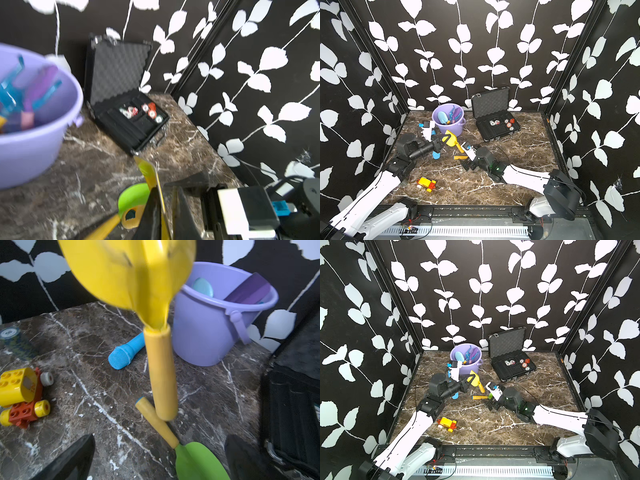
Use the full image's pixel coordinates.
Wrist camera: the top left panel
Point <61, 168> vs point <164, 64>, which is nearer the lens?
Answer: Point <61, 168>.
Point <54, 22> vs point <281, 114>, which is nearer the lens?
Answer: Point <54, 22>.
Point <229, 22> vs point <14, 181>, which is nearer the lens?
Answer: Point <14, 181>.
Can you tell how far point <277, 119> is from the camera?
Answer: Around 59.6 centimeters.
Find the distance between point <54, 22> and point <281, 114>.
Answer: Around 89.4 centimeters.
